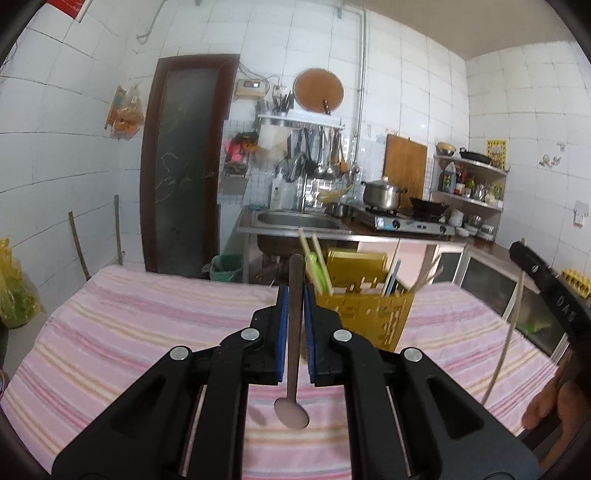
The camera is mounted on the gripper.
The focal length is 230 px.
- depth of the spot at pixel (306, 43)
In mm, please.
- 1277 mm
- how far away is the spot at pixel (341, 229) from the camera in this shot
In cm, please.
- 119.6 cm
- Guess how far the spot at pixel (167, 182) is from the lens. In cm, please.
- 144.8 cm
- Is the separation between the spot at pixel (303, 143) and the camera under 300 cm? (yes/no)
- yes
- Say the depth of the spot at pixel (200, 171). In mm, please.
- 1468 mm
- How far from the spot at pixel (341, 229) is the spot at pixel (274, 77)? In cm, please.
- 115.8 cm
